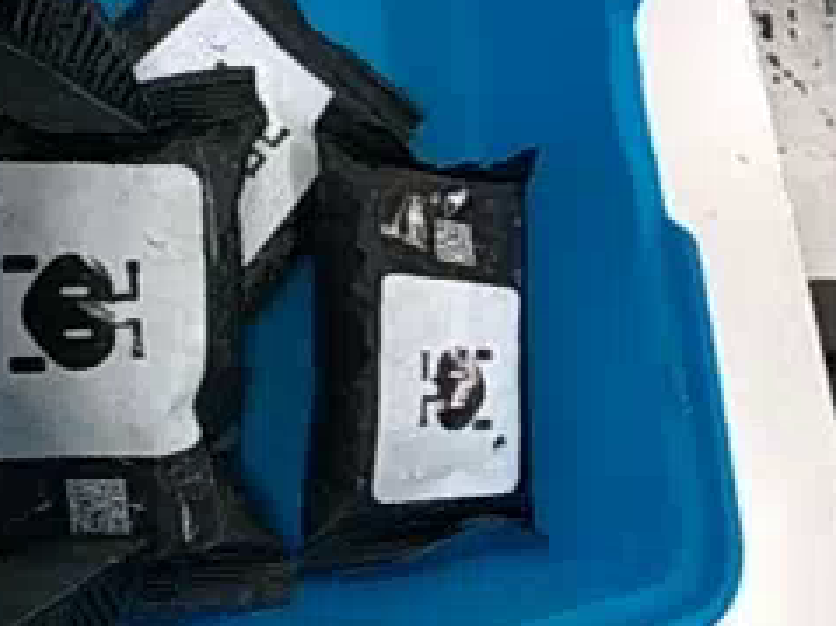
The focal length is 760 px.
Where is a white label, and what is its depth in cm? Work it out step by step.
Position in the image: (68, 243)
Edge pixels: (66, 166), (66, 456)
Apparent size = 456 - 166 = 290 px
Actual size ≈ 6.5 cm
Distance = focal length * actual size / apparent size = 760 * 6.5 / 290 = 17.0 cm
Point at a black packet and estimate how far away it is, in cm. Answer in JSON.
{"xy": [57, 302], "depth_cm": 16.6}
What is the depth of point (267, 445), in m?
0.236
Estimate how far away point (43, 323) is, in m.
0.166
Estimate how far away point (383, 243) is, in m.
0.220
